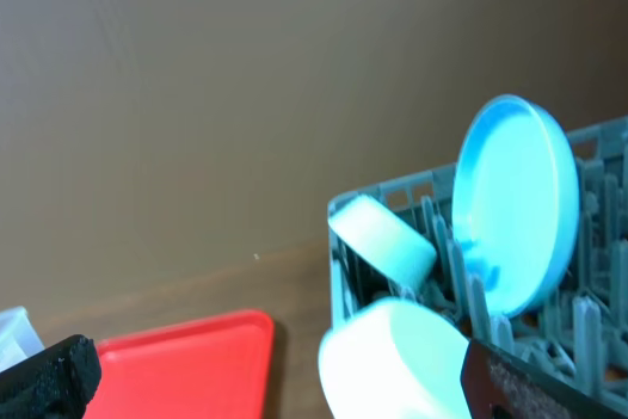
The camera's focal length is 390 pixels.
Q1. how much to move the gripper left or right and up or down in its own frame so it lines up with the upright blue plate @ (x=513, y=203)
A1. Aligning the claw with the upright blue plate @ (x=513, y=203) in the tool frame takes 212 mm to the right and 64 mm down.

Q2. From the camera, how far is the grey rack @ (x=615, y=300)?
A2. About 295 mm.

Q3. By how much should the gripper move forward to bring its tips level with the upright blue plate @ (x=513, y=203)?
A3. 249 mm forward.

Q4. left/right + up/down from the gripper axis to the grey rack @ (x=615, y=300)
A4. The sideways and vertical offset from the gripper's axis to the grey rack @ (x=615, y=300) is 259 mm to the right and 112 mm down.

